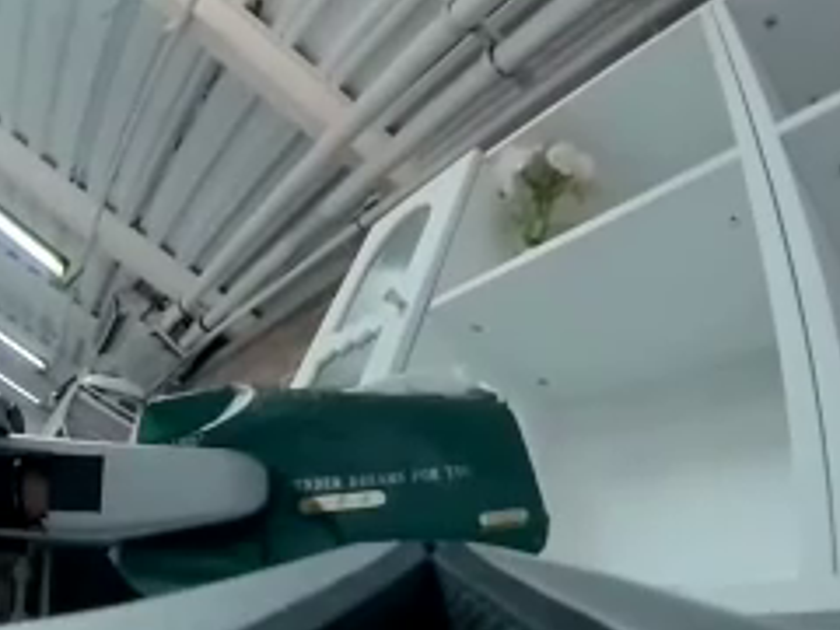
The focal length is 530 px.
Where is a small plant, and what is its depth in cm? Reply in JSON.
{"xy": [540, 180], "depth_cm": 72.6}
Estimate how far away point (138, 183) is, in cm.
293.2
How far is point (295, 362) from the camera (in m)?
2.09
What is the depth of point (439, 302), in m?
0.63
